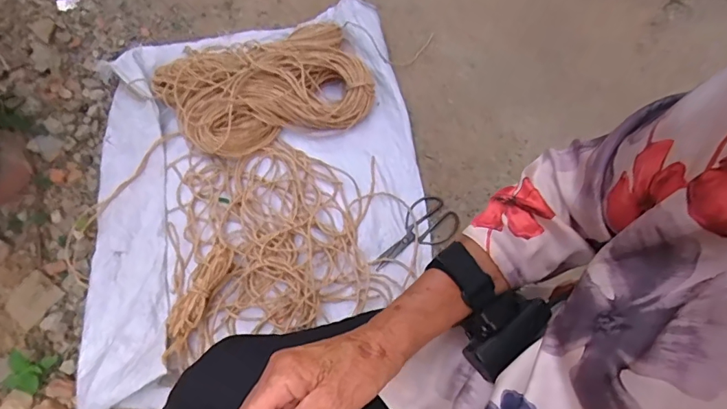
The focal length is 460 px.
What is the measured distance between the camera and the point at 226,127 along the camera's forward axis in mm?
1058

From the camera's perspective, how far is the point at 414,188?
3.391ft

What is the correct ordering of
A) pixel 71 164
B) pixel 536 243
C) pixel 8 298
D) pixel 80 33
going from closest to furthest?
pixel 536 243 → pixel 8 298 → pixel 71 164 → pixel 80 33

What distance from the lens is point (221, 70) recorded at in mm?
1133

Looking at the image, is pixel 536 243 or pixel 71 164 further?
pixel 71 164

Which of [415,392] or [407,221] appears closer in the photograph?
[415,392]

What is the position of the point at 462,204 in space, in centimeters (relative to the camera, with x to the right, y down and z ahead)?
(21.4, 0.1, 100.9)

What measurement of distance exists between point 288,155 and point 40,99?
67.6 centimetres

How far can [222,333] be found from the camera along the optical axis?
35.18 inches

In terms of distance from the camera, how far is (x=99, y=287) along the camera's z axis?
94.0 cm

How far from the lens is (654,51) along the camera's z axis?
1136 mm

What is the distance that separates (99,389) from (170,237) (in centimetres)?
32.5

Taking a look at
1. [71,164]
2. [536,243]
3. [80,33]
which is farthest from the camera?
[80,33]

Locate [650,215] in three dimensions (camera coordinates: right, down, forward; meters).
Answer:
(0.162, 0.006, 0.263)

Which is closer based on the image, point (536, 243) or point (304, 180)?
point (536, 243)

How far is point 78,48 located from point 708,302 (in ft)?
4.95

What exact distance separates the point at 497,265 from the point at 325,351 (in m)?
0.14

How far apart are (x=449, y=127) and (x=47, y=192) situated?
95.7cm

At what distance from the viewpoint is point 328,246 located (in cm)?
96.3

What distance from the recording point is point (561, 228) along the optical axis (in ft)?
1.18

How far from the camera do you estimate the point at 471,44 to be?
125.9 cm

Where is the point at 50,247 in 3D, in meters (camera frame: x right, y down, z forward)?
(-0.690, 0.095, 1.024)

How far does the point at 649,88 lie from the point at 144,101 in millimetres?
1271
